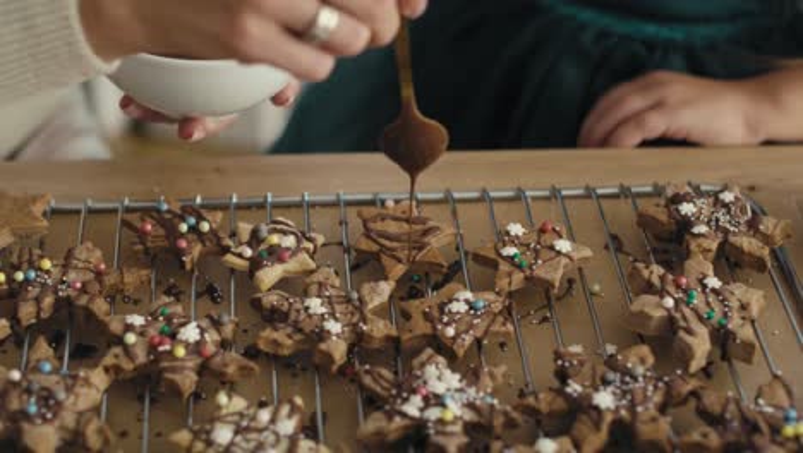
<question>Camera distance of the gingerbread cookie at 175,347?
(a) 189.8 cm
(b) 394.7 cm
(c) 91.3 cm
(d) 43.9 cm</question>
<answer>(c)</answer>
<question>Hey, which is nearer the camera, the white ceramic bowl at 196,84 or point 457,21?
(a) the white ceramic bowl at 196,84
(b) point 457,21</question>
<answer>(a)</answer>
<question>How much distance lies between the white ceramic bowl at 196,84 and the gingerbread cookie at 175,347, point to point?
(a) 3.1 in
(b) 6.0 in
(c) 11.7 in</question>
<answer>(b)</answer>
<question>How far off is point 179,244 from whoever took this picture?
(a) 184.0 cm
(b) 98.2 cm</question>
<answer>(b)</answer>
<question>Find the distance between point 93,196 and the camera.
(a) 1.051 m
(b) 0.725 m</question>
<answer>(a)</answer>
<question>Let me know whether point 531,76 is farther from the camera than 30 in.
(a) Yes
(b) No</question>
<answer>(a)</answer>
